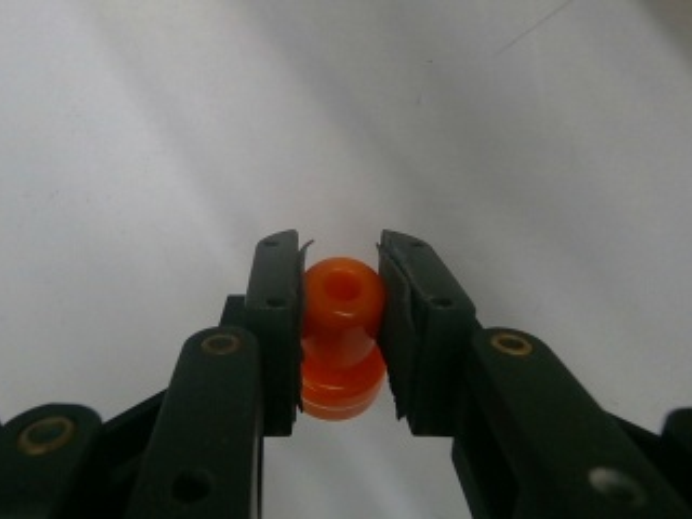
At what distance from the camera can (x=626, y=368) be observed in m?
0.163

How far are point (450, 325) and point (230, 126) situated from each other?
4.62 inches

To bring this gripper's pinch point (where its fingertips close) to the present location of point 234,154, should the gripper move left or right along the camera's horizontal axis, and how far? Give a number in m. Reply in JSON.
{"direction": "left", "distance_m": 0.037}

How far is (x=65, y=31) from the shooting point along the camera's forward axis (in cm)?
16.1

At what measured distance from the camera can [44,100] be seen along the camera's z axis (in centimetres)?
16.0

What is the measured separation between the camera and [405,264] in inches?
3.63

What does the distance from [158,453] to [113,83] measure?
0.153 m

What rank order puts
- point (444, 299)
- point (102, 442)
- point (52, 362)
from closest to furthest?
point (102, 442) < point (444, 299) < point (52, 362)

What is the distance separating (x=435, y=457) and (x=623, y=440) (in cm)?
11.3

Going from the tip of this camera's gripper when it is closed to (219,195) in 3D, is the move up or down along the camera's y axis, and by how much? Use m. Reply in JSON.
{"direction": "up", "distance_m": 0.029}

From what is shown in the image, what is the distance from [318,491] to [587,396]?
0.119 metres

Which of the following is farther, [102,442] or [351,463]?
[351,463]

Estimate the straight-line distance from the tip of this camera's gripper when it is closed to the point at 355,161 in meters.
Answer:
0.065

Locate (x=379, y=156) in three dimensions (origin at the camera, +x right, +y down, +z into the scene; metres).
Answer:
(0.011, -0.035, 0.164)

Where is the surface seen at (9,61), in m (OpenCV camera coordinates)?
(-0.123, -0.073, 0.160)

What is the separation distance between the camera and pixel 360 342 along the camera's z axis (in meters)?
0.098

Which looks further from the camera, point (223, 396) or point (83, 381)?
point (83, 381)

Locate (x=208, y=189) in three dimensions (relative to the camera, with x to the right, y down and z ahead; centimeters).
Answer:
(-4.8, -2.5, 16.1)

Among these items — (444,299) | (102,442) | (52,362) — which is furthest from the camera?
(52,362)

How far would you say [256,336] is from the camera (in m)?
0.076

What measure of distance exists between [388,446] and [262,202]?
93 mm

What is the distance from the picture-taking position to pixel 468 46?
166mm

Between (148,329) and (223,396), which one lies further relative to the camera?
(148,329)

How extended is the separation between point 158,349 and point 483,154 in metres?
0.130

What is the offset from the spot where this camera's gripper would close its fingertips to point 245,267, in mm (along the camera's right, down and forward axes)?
(-33, -4, 48)

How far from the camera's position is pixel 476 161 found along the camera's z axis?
0.541ft

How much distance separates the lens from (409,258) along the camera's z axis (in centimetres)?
9.5
